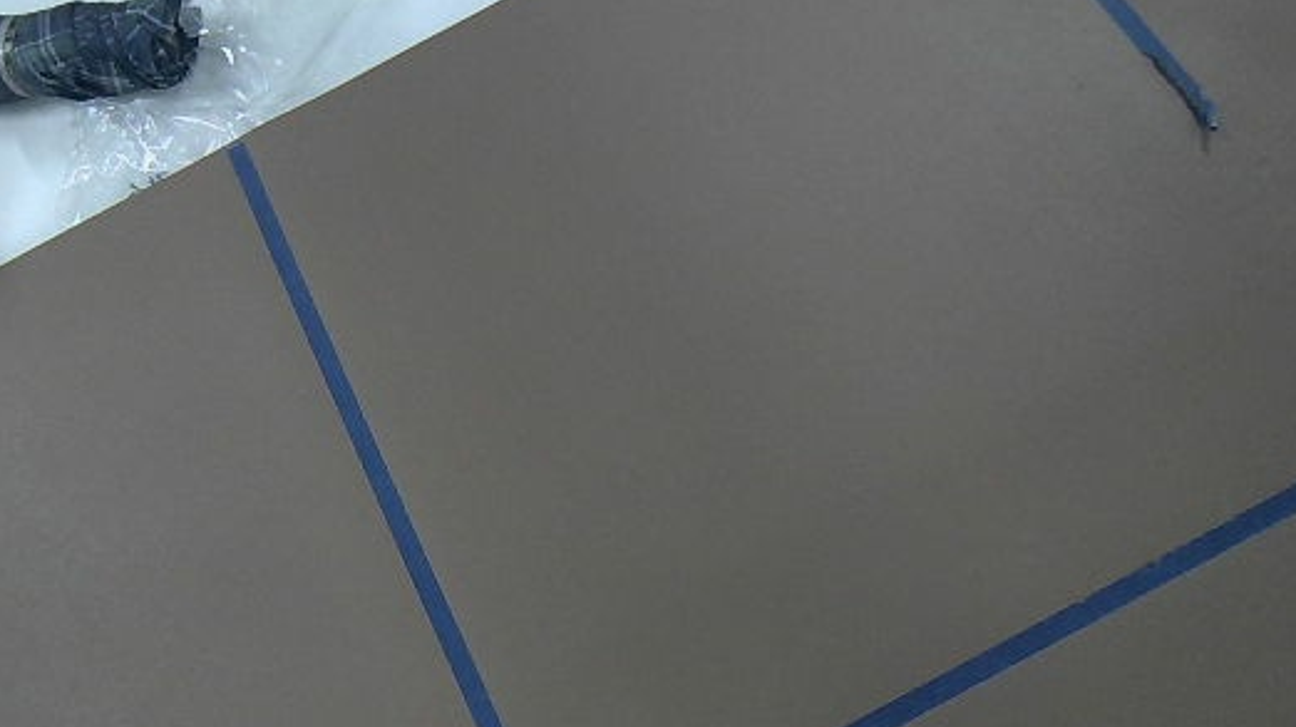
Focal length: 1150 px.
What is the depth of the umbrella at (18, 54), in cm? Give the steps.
True size ≈ 4.8 cm
Endpoints: (12, 16), (25, 94)
Apparent size = √((25 − 12)² + (94 − 16)²) = 79 px
Distance from the camera = focal length × true size ÷ apparent size = 1150 × 4.8 ÷ 79 = 69.9 cm
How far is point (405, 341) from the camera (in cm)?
54.1
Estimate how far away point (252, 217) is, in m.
0.58
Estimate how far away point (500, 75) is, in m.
0.58
